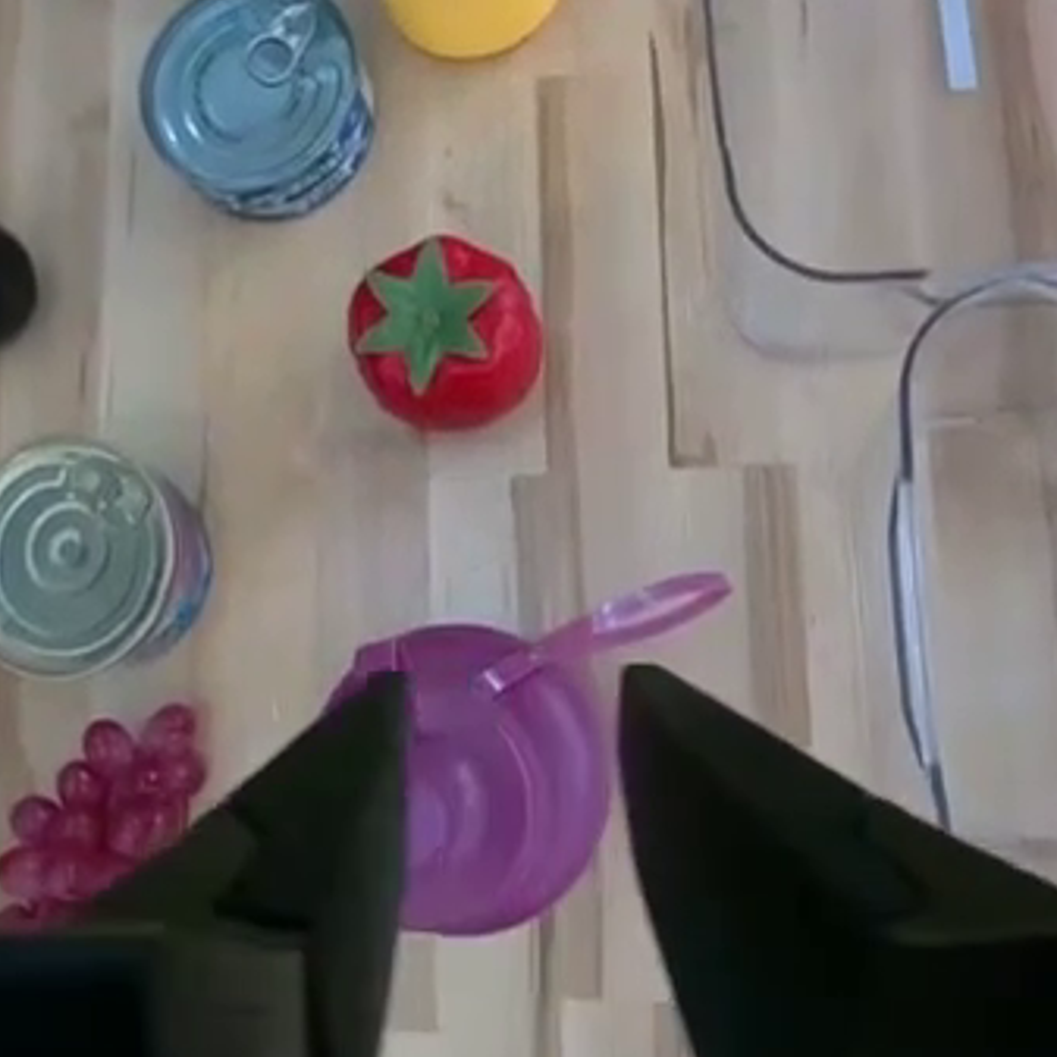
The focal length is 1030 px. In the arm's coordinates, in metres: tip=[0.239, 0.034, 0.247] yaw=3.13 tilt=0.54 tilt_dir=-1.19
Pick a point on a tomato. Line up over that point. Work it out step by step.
Tomato: pixel (437, 321)
Where the gripper would land: (633, 703)
Offset right in the image ≈ -0.056 m
Offset up in the image ≈ 0.119 m
Image right, in the arm's axes = (cos(yaw), sin(yaw)) = (cos(3.13), sin(3.13)) = (-1.000, 0.012)
Image up, in the arm's axes = (-sin(yaw), cos(yaw)) = (-0.012, -1.000)
Move = offset right × image right + offset up × image up = -0.056 × (-1.000, 0.012) + 0.119 × (-0.012, -1.000) = (0.055, -0.120) m
Target = tip + move = (0.239, 0.034) + (0.055, -0.120) = (0.294, -0.086) m
Distance to move = √(0.055² + (-0.120)²) = 0.132 m
Lined up before moving (within 0.02 m)? 0.132 ≥ 0.02, so no
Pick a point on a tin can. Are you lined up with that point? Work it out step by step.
Tin can: pixel (83, 553)
Where the gripper would land: (633, 703)
Offset right in the image ≈ -0.187 m
Offset up in the image ≈ 0.051 m
Image right, in the arm's axes = (cos(yaw), sin(yaw)) = (cos(3.13), sin(3.13)) = (-1.000, 0.012)
Image up, in the arm's axes = (-sin(yaw), cos(yaw)) = (-0.012, -1.000)
Move = offset right × image right + offset up × image up = -0.187 × (-1.000, 0.012) + 0.051 × (-0.012, -1.000) = (0.186, -0.053) m
Target = tip + move = (0.239, 0.034) + (0.186, -0.053) = (0.425, -0.019) m
Distance to move = √(0.186² + (-0.053)²) = 0.193 m
Lined up (within 0.02 m)? 0.193 ≥ 0.02, so no
